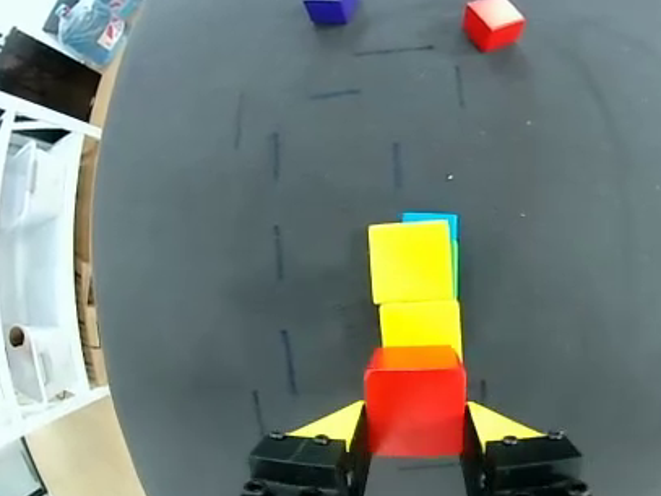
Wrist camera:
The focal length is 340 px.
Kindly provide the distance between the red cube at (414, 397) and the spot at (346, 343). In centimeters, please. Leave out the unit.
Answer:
13
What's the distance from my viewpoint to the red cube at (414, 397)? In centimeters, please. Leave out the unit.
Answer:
9
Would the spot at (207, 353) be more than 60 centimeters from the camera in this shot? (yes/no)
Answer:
No
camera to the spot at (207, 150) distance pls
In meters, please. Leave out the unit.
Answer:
0.25
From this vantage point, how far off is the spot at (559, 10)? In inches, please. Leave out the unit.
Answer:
7
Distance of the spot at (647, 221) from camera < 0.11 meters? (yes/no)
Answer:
No
